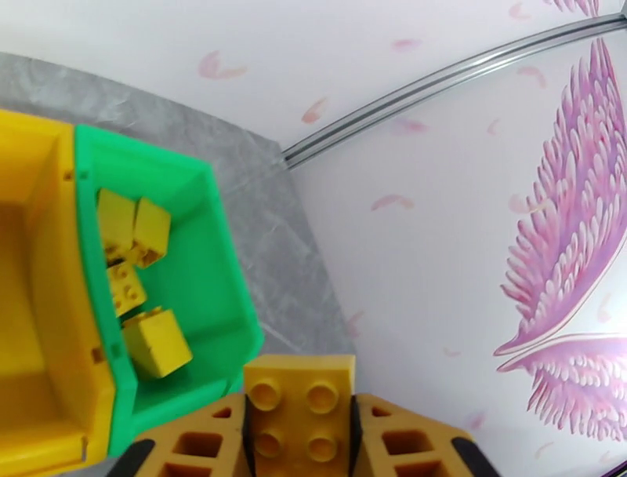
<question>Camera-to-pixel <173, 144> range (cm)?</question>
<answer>approx. 33.0 cm</answer>
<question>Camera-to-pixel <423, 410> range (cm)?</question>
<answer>approx. 55.7 cm</answer>
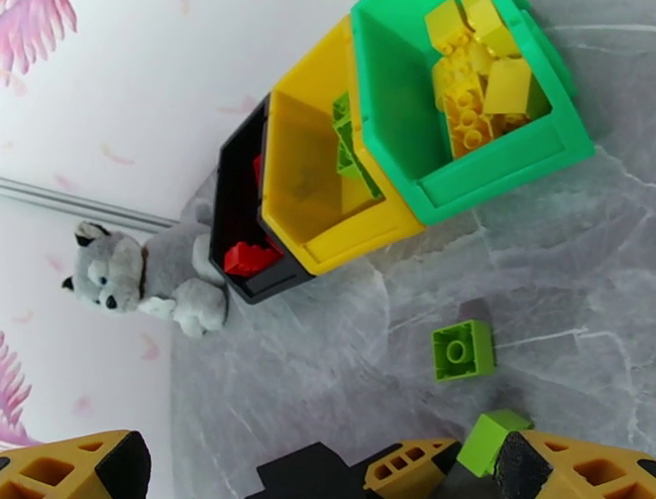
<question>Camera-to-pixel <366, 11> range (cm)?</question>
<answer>approx. 28.9 cm</answer>
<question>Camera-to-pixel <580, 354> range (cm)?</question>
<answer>approx. 18.6 cm</answer>
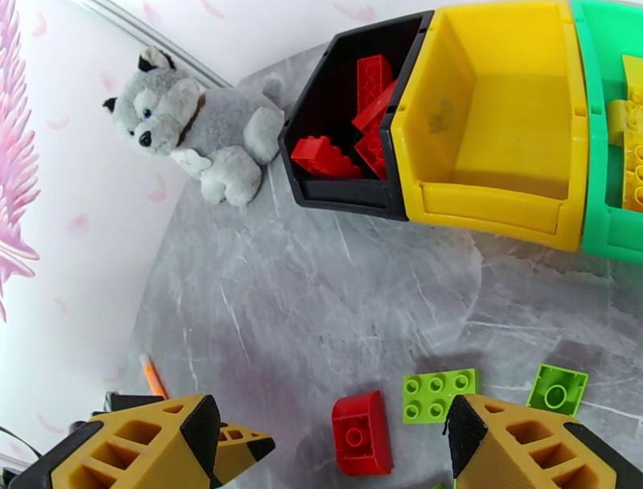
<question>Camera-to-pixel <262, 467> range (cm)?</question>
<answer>approx. 25.9 cm</answer>
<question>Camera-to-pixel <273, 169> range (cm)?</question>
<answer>approx. 41.6 cm</answer>
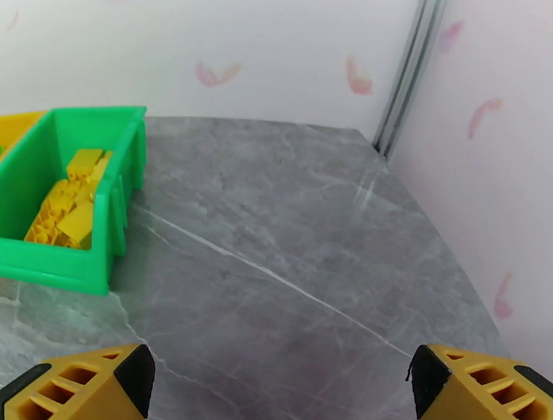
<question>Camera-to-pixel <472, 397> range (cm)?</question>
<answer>approx. 5.4 cm</answer>
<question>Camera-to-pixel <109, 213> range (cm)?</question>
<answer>approx. 18.5 cm</answer>
